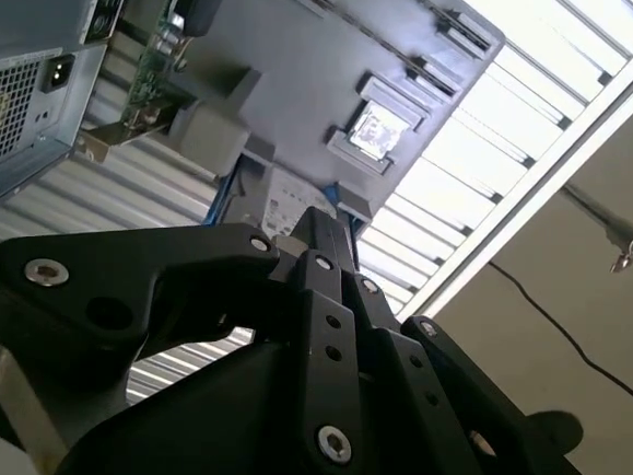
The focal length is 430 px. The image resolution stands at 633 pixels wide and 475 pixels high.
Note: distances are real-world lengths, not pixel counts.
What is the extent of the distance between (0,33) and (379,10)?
0.228 m

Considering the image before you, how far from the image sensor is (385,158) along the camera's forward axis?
0.350 m

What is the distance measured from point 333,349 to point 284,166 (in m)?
0.291

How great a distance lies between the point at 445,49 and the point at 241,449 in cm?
32.2

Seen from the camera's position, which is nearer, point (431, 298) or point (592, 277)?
point (431, 298)

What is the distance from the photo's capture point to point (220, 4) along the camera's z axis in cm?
30.0

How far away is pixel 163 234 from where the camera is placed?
94mm

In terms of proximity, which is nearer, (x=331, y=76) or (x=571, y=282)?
(x=331, y=76)

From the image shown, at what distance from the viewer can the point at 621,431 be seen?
1.843 m

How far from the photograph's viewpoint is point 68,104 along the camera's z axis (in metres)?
0.328

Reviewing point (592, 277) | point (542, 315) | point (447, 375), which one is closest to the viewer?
point (447, 375)

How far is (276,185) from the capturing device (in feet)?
1.063

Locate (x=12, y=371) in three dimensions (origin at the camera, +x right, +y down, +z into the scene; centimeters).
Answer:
(-4.8, 2.1, 6.6)

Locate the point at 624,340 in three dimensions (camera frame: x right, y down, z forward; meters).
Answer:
(1.104, 0.370, 1.556)

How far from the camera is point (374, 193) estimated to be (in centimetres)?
37.5

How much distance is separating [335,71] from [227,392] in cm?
29.6

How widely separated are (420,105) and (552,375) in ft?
5.539

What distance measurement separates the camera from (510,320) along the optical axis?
1.512m

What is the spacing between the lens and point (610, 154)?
1.103m

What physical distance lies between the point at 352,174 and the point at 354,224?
0.146ft

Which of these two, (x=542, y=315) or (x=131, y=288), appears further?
(x=542, y=315)

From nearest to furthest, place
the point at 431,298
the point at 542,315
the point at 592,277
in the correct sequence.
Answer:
1. the point at 431,298
2. the point at 592,277
3. the point at 542,315

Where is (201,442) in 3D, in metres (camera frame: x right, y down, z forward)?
(-0.016, 0.029, 0.060)
